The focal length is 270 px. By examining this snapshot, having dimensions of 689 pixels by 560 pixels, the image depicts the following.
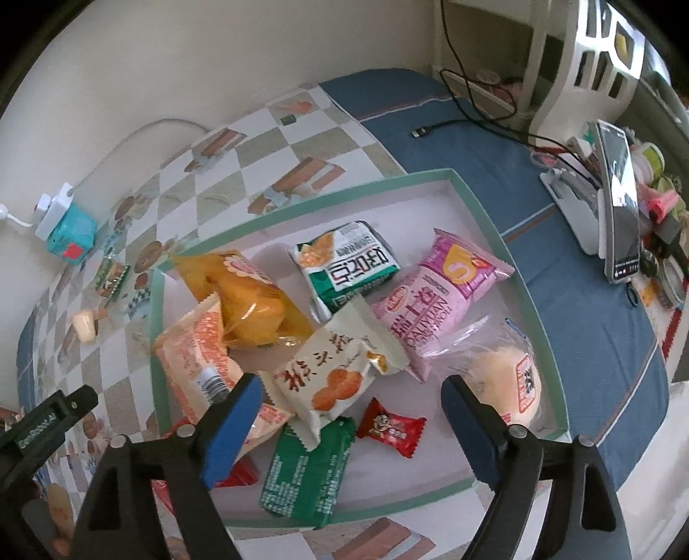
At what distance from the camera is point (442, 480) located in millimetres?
147

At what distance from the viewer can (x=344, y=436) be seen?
0.143 m

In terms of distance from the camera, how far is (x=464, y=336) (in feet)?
0.477

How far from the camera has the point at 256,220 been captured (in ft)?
0.674

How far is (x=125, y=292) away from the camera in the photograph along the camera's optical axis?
0.240 meters

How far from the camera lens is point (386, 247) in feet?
0.599

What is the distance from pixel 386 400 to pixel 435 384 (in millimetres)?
36

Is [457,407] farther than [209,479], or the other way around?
[457,407]

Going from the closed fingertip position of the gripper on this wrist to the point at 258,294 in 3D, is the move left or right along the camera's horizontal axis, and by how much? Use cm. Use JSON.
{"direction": "left", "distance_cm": 5.9}

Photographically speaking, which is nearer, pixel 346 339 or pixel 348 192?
pixel 346 339

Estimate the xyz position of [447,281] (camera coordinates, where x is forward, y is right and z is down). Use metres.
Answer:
(0.155, 0.060, -0.014)

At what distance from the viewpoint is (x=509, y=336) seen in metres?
0.138

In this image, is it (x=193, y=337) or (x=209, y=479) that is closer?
(x=209, y=479)

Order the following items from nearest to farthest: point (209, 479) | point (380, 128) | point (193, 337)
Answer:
point (209, 479) < point (193, 337) < point (380, 128)

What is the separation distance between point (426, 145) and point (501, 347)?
23.6cm

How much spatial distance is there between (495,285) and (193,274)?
0.748ft

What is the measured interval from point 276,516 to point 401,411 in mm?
109

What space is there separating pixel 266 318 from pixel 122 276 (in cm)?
23.9

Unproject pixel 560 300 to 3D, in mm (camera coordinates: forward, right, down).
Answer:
(180, 186, -3)

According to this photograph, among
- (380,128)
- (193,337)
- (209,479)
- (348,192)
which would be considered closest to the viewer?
(209,479)

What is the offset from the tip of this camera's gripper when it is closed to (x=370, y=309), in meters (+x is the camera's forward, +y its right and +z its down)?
(0.036, 0.012, -0.033)

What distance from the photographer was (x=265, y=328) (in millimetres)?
167

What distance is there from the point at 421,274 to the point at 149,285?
11.05 inches

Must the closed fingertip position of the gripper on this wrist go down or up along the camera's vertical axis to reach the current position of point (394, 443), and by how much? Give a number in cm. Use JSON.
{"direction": "down", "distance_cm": 5.2}

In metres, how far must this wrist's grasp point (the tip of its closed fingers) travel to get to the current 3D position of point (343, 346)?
0.027

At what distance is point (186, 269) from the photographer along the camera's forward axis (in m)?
0.169

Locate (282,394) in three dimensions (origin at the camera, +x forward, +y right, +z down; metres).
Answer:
(0.154, -0.042, 0.056)
